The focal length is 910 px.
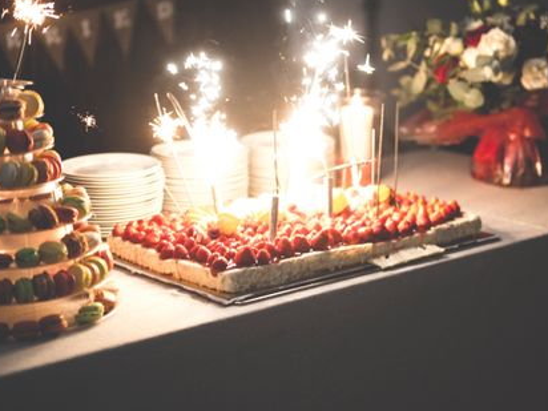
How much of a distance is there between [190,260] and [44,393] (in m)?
0.47

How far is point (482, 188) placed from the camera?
8.49 feet

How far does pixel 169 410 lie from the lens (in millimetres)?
1549

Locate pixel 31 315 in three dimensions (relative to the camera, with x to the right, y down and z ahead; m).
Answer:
(-0.41, 0.19, 1.57)

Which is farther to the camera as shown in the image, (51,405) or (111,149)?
(111,149)

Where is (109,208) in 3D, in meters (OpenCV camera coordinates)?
(-0.36, 0.01, 2.04)

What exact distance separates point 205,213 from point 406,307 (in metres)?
0.49

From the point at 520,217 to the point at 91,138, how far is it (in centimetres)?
119

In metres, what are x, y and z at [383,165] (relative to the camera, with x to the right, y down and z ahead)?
(0.34, -0.12, 2.83)

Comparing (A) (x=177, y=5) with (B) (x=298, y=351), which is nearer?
(B) (x=298, y=351)

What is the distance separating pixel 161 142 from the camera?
2.50 metres

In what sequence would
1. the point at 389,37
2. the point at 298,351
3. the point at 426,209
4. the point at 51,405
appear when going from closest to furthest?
1. the point at 51,405
2. the point at 298,351
3. the point at 426,209
4. the point at 389,37

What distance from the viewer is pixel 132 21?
2982 millimetres

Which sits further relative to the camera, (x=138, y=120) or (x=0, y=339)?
(x=138, y=120)

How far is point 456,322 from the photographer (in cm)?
198

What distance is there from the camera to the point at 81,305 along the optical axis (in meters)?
1.62

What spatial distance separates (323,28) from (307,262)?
1.92 ft

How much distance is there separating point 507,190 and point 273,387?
1.16 metres

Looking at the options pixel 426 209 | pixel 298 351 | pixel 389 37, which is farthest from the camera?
pixel 389 37

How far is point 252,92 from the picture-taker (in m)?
2.99

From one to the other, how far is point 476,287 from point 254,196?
26.6 inches

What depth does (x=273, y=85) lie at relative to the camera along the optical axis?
303cm

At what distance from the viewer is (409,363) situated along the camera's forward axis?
1.91 m
